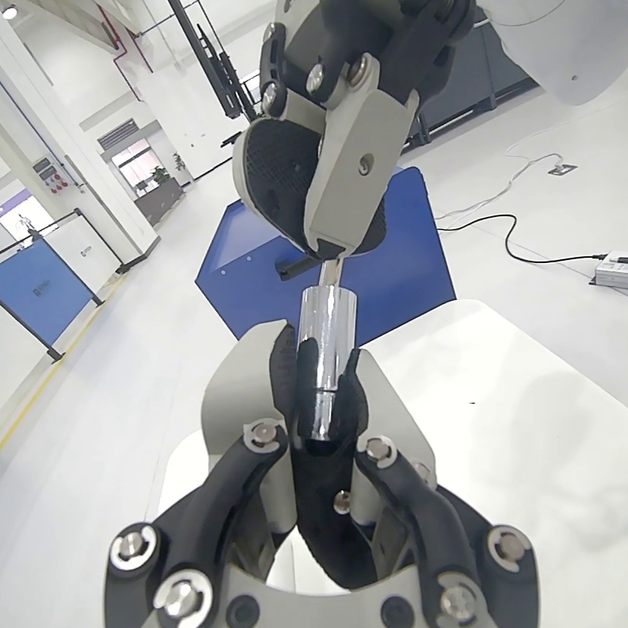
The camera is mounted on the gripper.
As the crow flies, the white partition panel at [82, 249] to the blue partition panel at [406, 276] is 588.7 centimetres.
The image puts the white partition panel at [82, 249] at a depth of 505.5 centimetres.
